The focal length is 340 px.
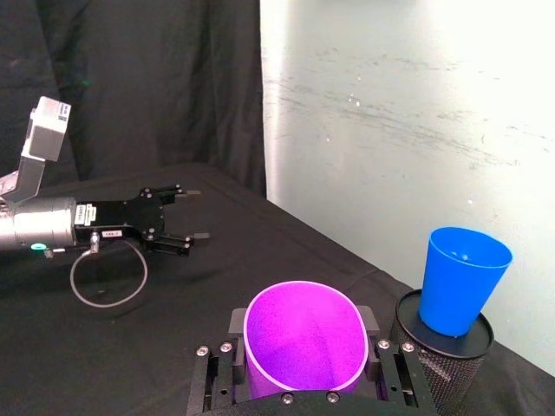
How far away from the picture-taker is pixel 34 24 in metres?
0.680

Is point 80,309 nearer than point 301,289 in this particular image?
No

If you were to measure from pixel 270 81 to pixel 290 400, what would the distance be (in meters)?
1.076

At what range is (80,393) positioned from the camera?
332 millimetres

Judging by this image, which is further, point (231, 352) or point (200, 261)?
point (200, 261)

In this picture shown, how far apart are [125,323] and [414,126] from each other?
2.206 feet

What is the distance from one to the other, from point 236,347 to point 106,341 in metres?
0.319

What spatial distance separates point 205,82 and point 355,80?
0.394m

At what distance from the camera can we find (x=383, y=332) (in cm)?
42.3

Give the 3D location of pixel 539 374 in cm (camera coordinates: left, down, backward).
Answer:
(-29.2, 18.5, -37.7)

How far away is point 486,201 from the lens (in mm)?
670

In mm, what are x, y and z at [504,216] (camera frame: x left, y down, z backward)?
(-437, 15, -650)

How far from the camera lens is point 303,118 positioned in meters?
1.010

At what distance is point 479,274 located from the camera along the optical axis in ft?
0.841

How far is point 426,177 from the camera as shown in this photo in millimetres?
755

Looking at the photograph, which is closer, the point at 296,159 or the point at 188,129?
the point at 188,129

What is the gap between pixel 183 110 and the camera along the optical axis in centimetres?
90.7

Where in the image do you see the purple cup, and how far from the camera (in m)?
(303, 339), 0.169 m
